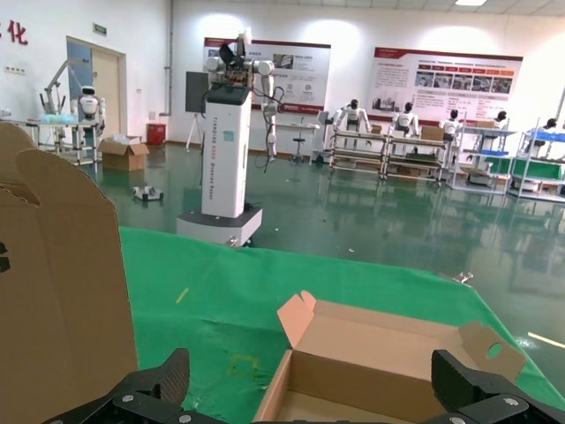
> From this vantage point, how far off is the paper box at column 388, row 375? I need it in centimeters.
36.7 cm
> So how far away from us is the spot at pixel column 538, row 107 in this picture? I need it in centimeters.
582.8 cm
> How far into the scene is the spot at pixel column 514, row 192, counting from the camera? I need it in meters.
5.532 m
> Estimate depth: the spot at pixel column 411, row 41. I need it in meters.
5.941 m
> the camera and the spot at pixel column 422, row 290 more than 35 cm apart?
yes
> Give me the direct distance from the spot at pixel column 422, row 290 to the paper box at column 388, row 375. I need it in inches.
15.2 in
